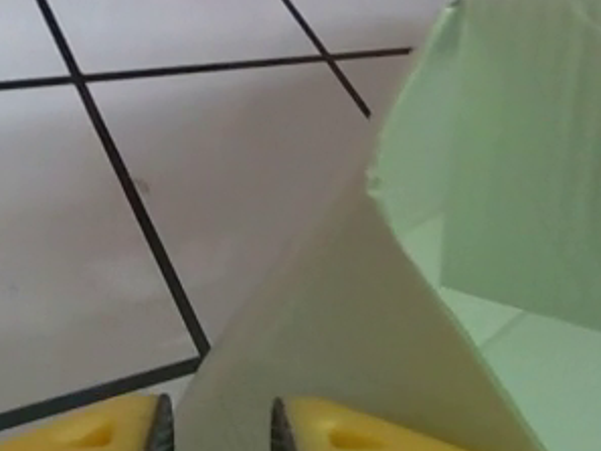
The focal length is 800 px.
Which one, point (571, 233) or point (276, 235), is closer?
point (571, 233)

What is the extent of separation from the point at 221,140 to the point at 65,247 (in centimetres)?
6.7

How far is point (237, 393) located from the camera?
10.7 cm

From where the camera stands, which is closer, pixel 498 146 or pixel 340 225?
pixel 340 225

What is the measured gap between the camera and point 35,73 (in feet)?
0.777

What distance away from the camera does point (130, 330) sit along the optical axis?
0.197 m

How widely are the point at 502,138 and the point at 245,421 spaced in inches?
2.13

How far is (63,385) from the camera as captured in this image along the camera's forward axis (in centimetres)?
18.2

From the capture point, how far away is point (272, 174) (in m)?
0.251

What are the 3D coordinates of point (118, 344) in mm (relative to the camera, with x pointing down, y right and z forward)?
(29, -44, 194)

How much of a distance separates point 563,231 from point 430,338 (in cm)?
3.8

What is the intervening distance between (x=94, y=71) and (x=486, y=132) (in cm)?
16.0

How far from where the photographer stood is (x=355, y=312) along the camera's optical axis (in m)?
0.092

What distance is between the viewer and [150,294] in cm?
20.6

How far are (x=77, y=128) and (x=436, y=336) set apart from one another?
0.554ft

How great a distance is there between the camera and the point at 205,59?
27.2 centimetres

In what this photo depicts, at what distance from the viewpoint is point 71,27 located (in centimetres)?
25.5

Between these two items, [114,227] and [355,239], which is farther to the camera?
[114,227]

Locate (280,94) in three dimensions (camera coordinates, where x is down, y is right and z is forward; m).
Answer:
(-0.046, -0.007, 0.276)

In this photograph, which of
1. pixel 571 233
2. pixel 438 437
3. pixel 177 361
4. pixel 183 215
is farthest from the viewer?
pixel 183 215

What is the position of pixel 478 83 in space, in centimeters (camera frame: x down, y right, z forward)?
(-2.1, 2.6, 12.0)

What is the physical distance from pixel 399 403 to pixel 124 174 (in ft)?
0.504

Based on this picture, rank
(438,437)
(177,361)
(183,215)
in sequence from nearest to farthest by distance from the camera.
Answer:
(438,437)
(177,361)
(183,215)
